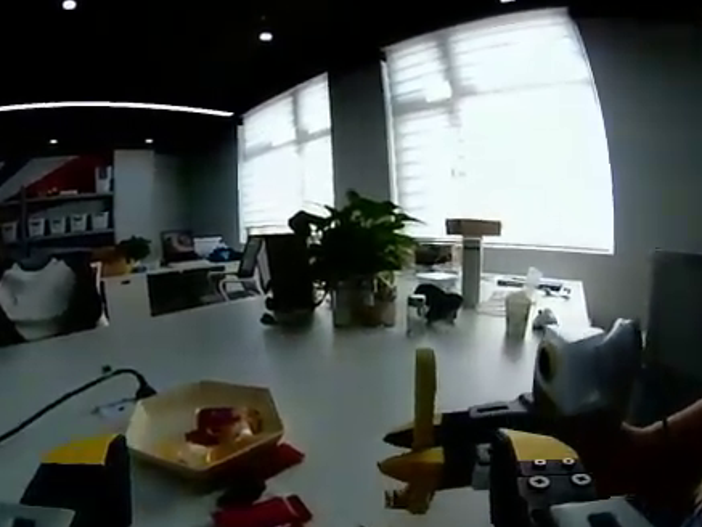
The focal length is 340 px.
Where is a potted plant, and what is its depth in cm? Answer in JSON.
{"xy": [360, 245], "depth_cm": 88.3}
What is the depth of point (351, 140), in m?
2.758
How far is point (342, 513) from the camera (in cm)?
26.0
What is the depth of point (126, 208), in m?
4.283
